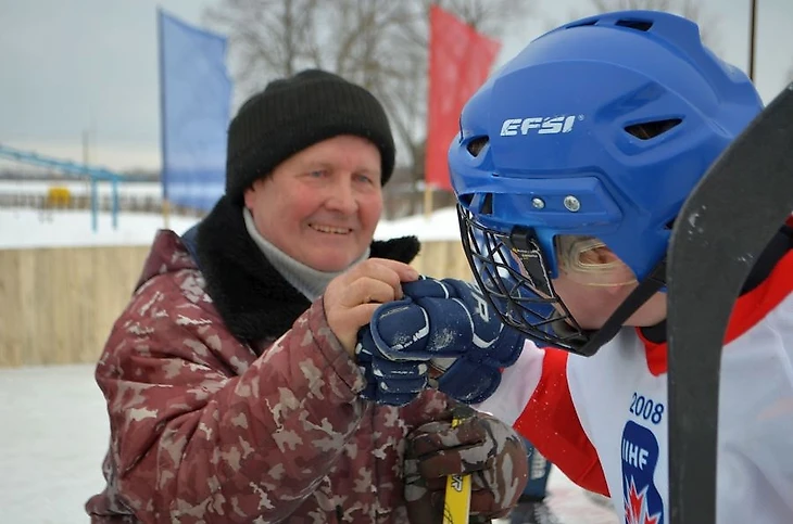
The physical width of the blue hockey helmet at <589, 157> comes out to 22 centimetres.
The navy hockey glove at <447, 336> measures 16 centimetres across.
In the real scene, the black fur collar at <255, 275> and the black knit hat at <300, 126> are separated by 22 centimetres, point to point.
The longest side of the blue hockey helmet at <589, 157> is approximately 32 centimetres.
